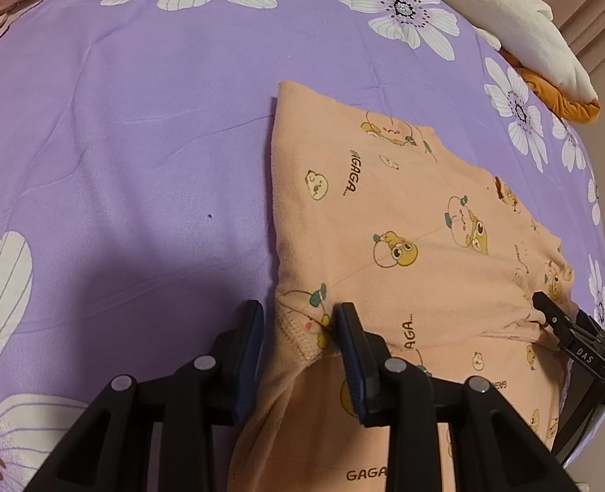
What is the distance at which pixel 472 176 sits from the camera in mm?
213

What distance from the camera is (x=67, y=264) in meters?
0.09

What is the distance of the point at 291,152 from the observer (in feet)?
0.43

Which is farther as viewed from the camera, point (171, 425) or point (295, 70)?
point (295, 70)

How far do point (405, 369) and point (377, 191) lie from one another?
0.10 metres

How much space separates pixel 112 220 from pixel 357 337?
10.8 cm

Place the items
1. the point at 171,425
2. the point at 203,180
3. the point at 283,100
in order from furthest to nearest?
the point at 283,100, the point at 203,180, the point at 171,425

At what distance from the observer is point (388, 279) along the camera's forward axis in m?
0.13

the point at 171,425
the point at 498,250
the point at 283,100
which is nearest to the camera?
the point at 171,425

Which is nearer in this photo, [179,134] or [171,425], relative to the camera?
[171,425]

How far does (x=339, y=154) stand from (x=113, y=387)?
14.1 cm

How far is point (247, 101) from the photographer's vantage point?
6.11 inches

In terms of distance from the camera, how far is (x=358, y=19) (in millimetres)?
289

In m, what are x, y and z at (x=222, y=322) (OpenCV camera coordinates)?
(-0.031, 0.030, 0.105)

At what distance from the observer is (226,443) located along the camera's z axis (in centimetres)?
8.6

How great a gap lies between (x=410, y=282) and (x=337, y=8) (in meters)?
0.38

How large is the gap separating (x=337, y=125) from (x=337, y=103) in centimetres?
2.7

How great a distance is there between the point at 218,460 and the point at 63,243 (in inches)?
4.26

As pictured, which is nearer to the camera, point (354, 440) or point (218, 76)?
point (354, 440)

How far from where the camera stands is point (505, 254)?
0.18m

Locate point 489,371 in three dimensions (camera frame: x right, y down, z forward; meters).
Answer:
(0.119, 0.081, 0.138)

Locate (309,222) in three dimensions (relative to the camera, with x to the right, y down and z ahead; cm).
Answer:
(0.3, -1.0, 12.0)

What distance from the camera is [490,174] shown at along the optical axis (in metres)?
0.23
